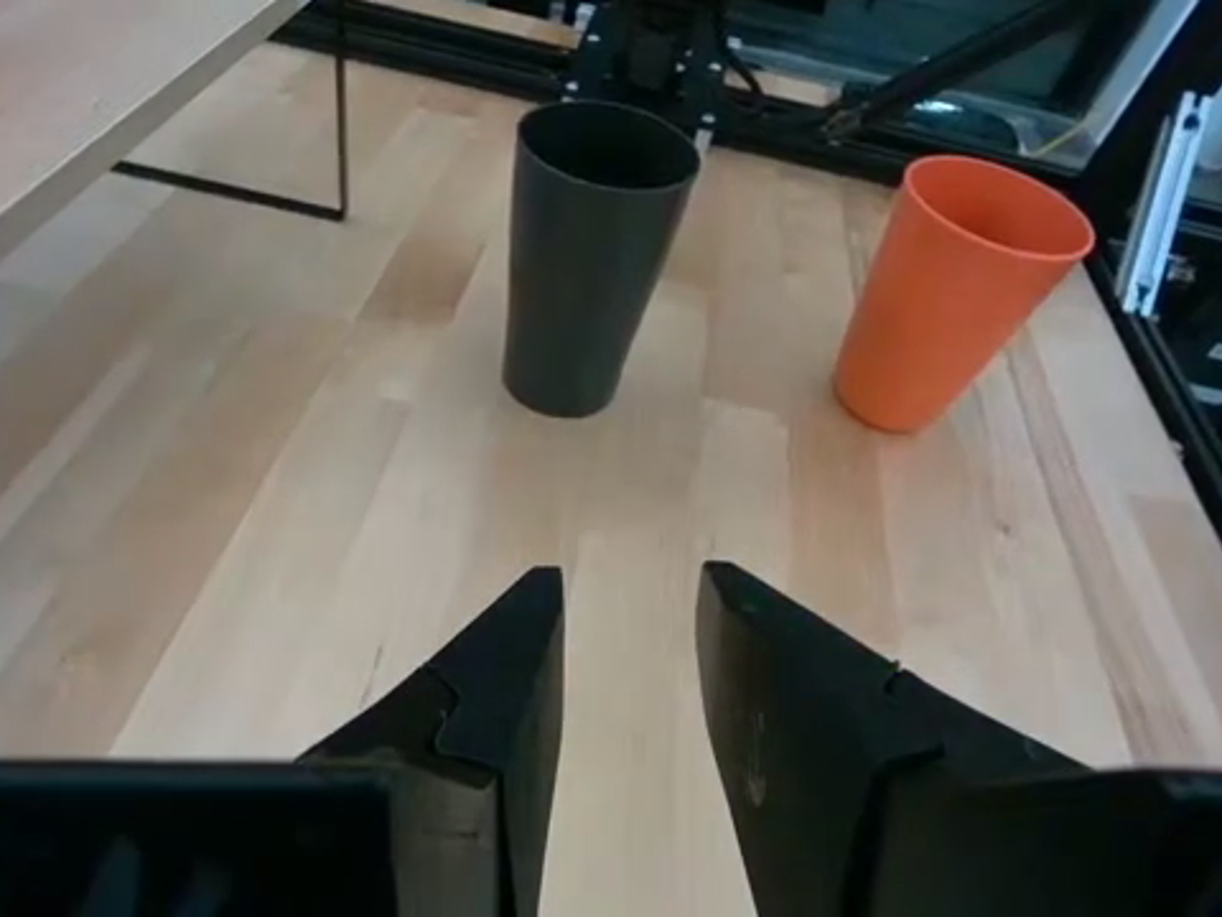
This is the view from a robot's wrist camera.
Prompt: Can I get the width of the black cup? [centimetres] Number only.
Response: 6.4

Prompt: What's the span of the black cup along its longest direction? [centimetres] Number only.
Response: 14.4

Prompt: In this picture, how far from the camera is the black cup? [centimetres] Number only.
Response: 37.4

